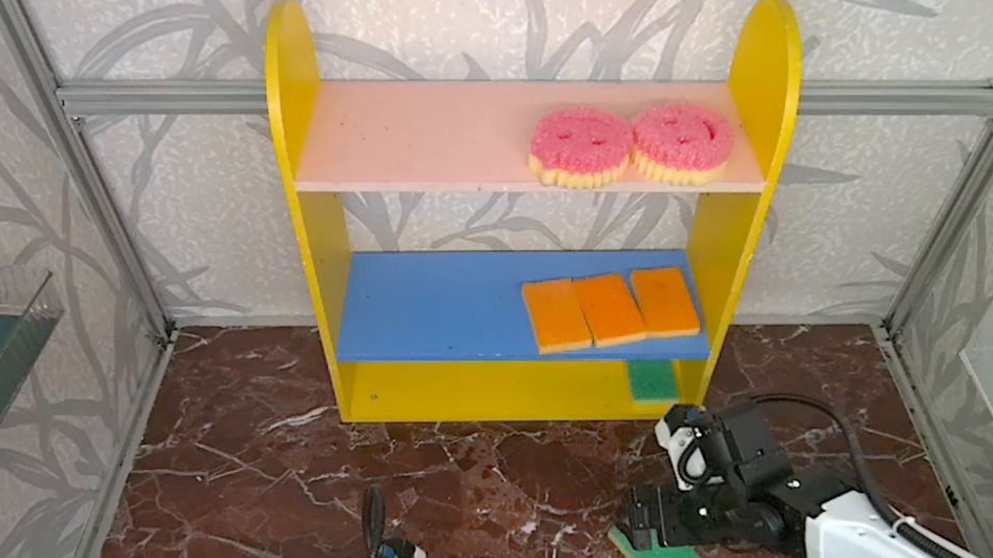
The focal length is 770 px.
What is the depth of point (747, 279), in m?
0.915
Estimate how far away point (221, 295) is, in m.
1.244
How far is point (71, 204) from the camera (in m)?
1.041
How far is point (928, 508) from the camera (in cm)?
102.9
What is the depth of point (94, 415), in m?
1.097
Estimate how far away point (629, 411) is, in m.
1.115
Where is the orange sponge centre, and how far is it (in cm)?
(609, 310), 103.8 cm
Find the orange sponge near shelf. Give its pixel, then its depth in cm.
(666, 306), 103.9 cm
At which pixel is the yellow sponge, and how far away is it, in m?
(558, 318), 1.042 m
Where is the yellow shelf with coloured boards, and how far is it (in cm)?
(416, 336), 101.8 cm
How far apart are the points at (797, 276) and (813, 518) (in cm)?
72.0
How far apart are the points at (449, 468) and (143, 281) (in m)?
0.564
